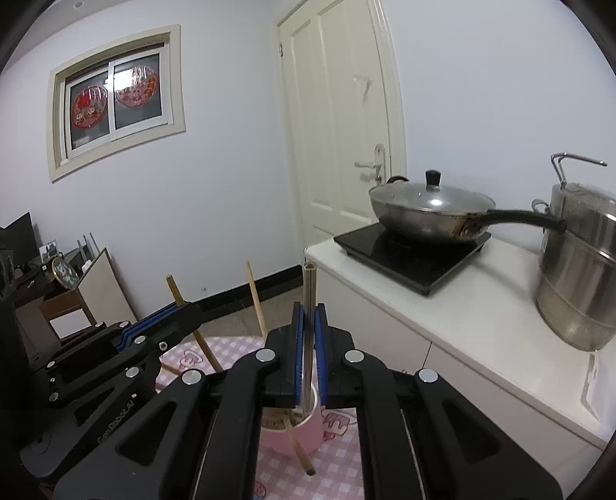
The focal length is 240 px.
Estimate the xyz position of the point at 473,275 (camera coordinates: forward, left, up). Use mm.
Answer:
(424, -363, -55)

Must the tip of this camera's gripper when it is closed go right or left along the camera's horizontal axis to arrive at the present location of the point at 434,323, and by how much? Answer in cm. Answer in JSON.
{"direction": "right", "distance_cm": 20.4}

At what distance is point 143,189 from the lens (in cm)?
120.5

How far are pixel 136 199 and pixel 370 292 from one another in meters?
1.48

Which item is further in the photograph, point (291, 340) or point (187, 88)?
point (187, 88)

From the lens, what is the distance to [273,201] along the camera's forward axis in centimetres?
167.3

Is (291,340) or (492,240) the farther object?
(492,240)

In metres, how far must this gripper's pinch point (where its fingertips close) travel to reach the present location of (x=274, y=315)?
1.52

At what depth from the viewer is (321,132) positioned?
1.19 meters

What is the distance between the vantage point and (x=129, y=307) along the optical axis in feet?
4.12

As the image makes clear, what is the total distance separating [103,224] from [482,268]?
1862 mm

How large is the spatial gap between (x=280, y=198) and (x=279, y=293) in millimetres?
723

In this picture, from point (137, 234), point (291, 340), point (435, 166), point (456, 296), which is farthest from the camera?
point (137, 234)

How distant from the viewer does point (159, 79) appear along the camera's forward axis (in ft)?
3.44

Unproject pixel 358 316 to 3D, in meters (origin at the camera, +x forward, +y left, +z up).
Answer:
(0.489, -0.110, -0.141)

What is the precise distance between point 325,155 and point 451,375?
1.19 metres

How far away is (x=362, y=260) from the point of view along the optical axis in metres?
0.52

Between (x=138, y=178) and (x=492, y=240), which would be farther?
(x=138, y=178)

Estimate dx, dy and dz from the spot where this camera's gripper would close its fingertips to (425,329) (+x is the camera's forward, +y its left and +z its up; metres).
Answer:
(0.200, -0.186, -0.087)

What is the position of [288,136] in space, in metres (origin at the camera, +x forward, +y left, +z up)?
(1.505, 0.127, 0.784)

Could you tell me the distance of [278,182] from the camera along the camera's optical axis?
1.64 metres

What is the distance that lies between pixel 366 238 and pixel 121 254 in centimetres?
153.1

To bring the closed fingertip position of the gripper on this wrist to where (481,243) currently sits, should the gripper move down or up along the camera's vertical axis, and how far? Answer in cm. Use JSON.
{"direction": "up", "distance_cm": 5.4}

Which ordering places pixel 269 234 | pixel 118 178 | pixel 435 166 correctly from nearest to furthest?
1. pixel 435 166
2. pixel 118 178
3. pixel 269 234

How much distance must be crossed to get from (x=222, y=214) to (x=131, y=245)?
67.8 cm

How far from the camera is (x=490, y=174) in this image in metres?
0.53

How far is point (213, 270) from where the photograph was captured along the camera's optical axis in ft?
5.30
